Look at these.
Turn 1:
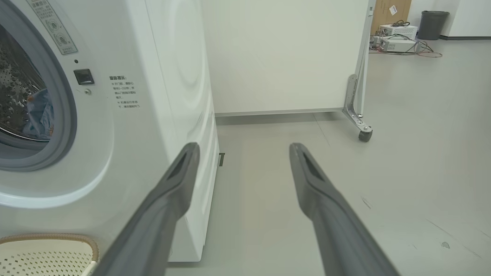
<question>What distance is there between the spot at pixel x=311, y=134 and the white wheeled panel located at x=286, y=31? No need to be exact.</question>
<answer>about 457 mm</answer>
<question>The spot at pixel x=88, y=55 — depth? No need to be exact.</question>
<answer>about 301 mm</answer>
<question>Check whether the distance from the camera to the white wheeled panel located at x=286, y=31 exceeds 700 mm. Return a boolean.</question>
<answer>true</answer>
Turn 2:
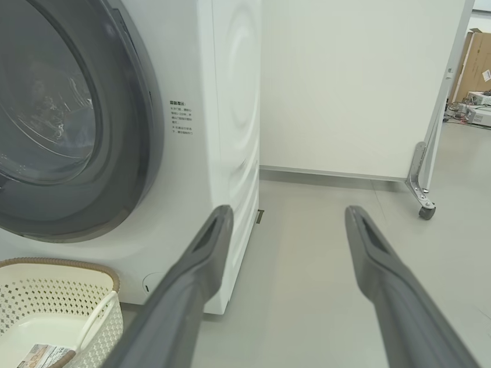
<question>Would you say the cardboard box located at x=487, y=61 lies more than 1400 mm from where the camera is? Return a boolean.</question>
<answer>true</answer>
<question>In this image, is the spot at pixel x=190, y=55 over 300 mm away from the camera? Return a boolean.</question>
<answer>true</answer>
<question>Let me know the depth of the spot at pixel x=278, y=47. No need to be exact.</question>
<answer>about 967 mm</answer>
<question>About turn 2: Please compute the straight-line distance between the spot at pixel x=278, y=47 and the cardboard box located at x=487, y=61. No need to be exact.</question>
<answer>about 2904 mm</answer>
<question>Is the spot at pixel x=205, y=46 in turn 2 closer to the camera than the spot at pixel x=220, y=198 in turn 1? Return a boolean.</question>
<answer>true</answer>
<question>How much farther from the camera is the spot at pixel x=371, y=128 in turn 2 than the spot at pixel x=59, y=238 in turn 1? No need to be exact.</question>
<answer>563 mm</answer>
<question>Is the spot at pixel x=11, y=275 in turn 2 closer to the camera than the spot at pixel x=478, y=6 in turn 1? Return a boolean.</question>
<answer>true</answer>
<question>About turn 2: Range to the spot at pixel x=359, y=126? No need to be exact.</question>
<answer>about 1026 mm</answer>
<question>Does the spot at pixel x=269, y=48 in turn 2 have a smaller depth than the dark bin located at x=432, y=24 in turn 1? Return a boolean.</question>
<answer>true</answer>
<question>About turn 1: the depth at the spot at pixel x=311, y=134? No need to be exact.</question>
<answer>about 1070 mm</answer>
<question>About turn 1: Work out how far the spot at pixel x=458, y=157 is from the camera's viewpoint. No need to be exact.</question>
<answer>about 865 mm</answer>
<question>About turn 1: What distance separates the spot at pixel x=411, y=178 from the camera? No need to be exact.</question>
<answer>about 785 mm</answer>
